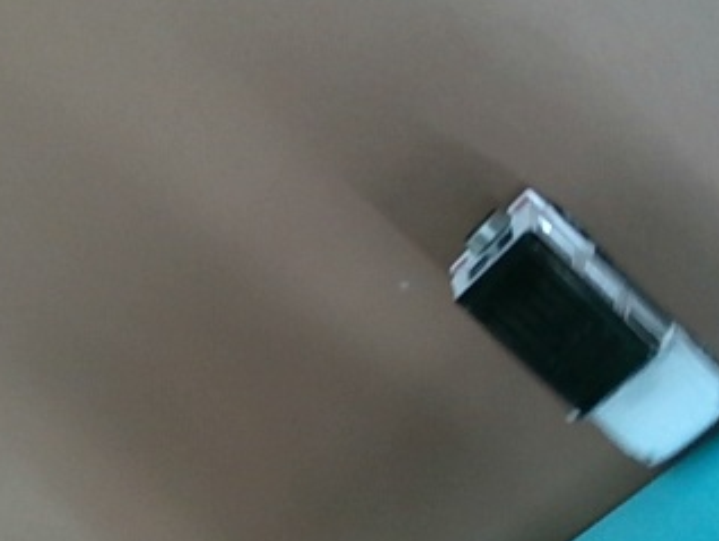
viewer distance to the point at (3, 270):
43.8 centimeters
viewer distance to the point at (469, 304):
33.3 centimeters
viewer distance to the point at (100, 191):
41.4 centimeters
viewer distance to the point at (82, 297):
43.2 centimeters
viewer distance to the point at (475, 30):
35.8 centimeters
